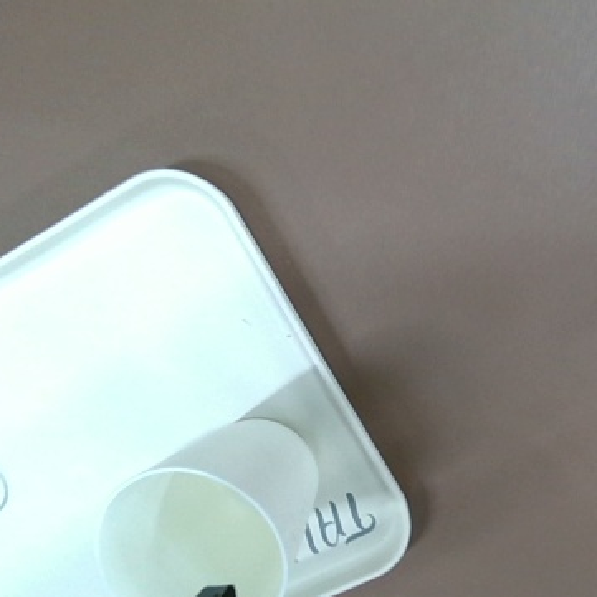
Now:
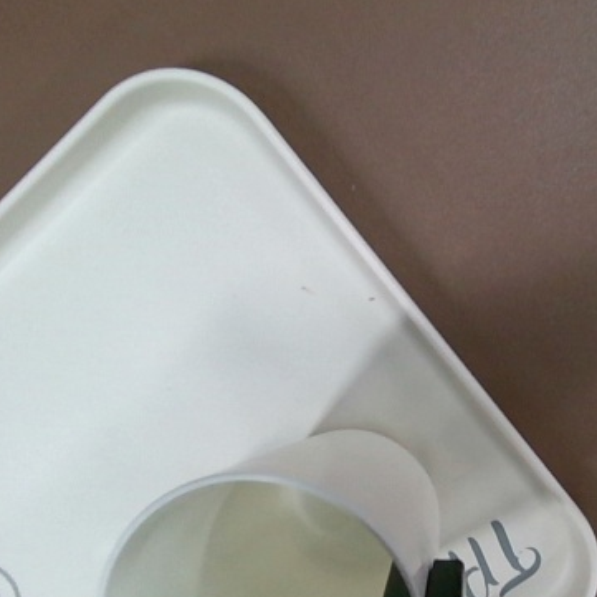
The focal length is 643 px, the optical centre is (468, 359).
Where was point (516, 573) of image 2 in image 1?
[358, 529]
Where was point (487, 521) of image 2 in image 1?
[343, 492]
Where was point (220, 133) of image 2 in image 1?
[202, 212]
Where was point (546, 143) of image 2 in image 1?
[416, 259]
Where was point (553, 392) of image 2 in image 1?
[399, 417]
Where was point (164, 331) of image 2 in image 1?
[143, 331]
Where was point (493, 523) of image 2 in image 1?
[347, 494]
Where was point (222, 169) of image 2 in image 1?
[200, 235]
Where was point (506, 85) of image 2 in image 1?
[396, 218]
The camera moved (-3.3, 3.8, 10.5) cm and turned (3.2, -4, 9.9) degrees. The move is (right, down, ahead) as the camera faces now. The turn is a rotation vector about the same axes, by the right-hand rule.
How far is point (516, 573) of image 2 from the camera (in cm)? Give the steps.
Same point in image 1: (358, 529)
Lens distortion: small
Without the rotation = (358, 529) rotated by (-3.2, 4, -9.9) degrees = (436, 579)
Shift in x = 436 − 516 = -80 px
Pixels from centre = 436 − 468 = -32 px
Depth = (focal length × move right − pixels from centre × move ahead) / shift = (643 × (-3.3) − (-32) × 10.5) / (-80) = (-2121.9 − (-336)) / (-80) = -1785.9 / (-80) = 22.3 cm
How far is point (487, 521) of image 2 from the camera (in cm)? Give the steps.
Same point in image 1: (343, 492)
Lens distortion: small
Without the rotation = (343, 492) rotated by (-3.2, 4, -9.9) degrees = (415, 544)
Shift in x = 415 − 487 = -72 px
Pixels from centre = 415 − 468 = -53 px
Depth = (focal length × move right − pixels from centre × move ahead) / shift = (643 × (-3.3) − (-53) × 10.5) / (-72) = (-2121.9 − (-556.5)) / (-72) = -1565.4 / (-72) = 21.7 cm
